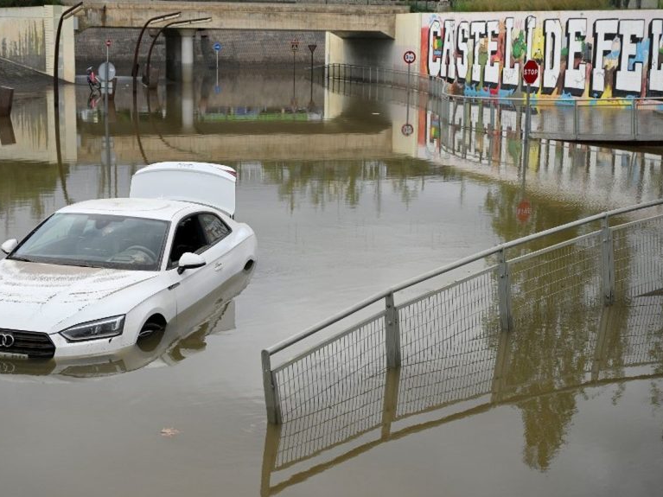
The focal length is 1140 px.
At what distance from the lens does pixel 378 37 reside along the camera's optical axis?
64056mm

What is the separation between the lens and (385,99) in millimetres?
48224

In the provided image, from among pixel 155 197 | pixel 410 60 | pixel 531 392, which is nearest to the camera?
pixel 531 392

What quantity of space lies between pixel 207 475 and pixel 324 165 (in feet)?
56.9

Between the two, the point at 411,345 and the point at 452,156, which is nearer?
the point at 411,345

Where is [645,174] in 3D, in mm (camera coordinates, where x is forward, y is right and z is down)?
(23769, 6489, -1538)

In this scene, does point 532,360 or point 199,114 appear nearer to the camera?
point 532,360

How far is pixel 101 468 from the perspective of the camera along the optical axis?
802 centimetres

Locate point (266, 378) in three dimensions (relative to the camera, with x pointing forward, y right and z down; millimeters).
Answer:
(8660, -494, 988)

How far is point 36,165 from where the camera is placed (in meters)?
24.3

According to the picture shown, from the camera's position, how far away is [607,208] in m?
19.3

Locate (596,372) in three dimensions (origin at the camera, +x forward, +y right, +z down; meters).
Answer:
(10.48, 2.42, 1.13)

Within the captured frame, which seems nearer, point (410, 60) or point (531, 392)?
point (531, 392)

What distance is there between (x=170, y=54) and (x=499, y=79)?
90.6 feet

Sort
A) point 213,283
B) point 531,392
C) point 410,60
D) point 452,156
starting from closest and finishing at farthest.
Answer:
point 531,392, point 213,283, point 452,156, point 410,60

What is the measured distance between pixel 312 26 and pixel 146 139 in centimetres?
3169

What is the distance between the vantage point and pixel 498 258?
1098 cm

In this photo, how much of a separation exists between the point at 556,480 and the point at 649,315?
470 centimetres

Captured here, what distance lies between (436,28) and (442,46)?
4.35ft

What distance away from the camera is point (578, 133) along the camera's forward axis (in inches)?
1148

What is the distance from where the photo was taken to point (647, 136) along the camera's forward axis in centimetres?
2836

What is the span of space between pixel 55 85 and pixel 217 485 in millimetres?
34716

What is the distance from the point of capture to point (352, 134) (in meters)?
32.3
